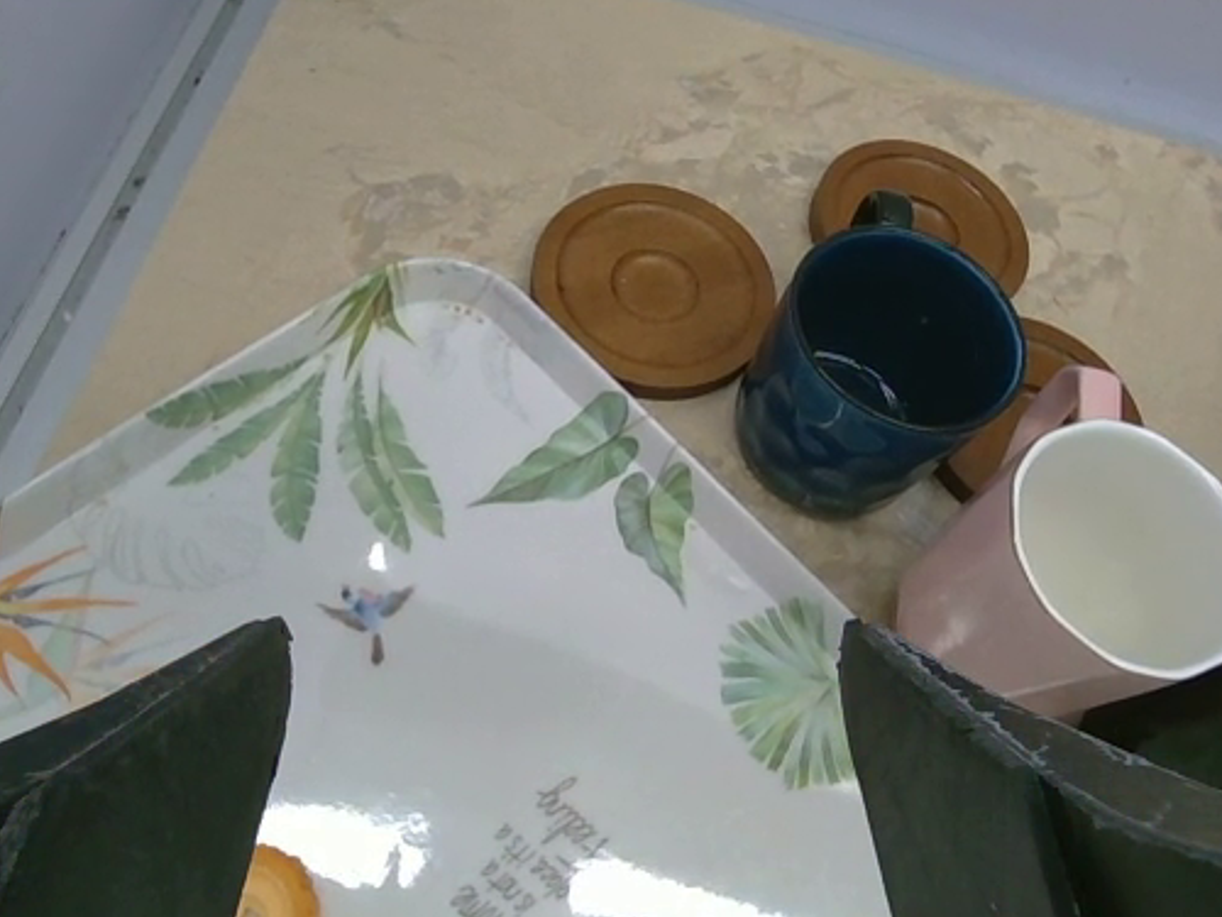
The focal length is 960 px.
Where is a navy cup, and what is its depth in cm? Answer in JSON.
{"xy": [895, 353], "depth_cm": 39.4}
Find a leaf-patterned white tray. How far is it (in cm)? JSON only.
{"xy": [568, 808], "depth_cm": 32.4}
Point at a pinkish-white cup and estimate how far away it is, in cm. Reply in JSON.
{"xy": [1091, 585], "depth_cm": 32.4}
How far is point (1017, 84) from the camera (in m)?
0.542
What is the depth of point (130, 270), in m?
0.405
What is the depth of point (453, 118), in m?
0.455
